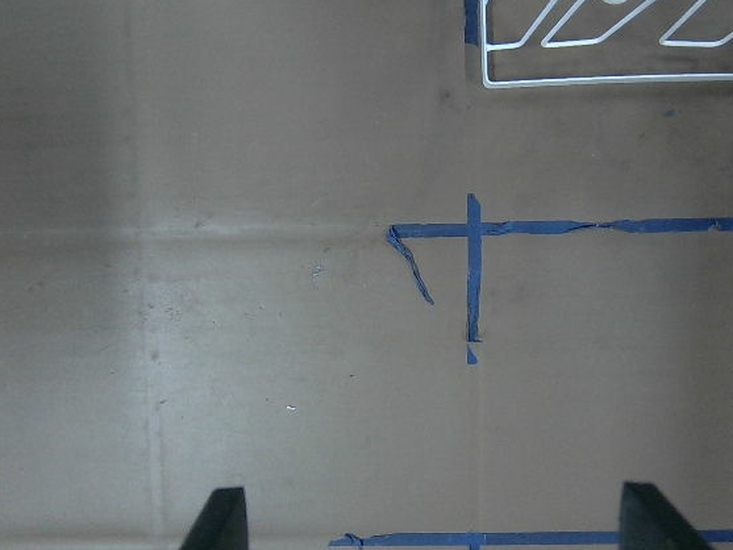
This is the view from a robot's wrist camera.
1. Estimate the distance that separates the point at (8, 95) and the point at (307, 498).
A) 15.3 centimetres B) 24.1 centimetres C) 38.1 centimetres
C
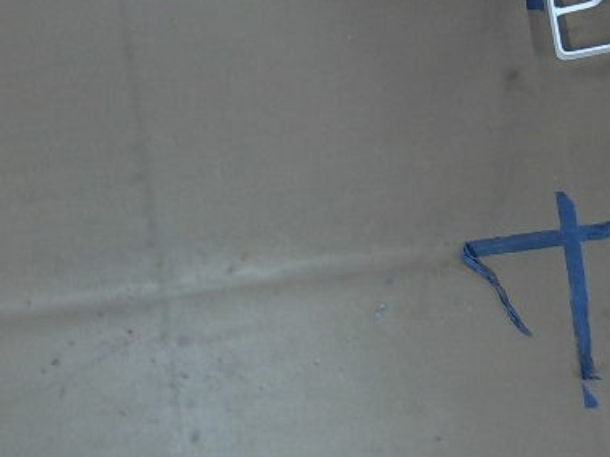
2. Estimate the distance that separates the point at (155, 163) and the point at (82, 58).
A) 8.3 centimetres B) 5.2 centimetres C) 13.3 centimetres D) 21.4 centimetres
A
